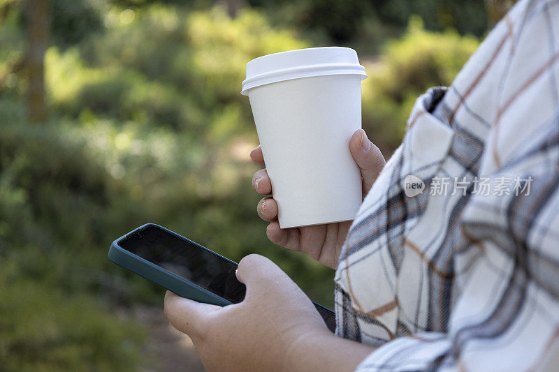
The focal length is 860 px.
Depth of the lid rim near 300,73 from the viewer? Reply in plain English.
It's 59.0 centimeters away.
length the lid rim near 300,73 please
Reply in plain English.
It's 8.4 centimeters long.
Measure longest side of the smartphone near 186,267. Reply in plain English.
Roughly 15.2 centimeters at its longest.
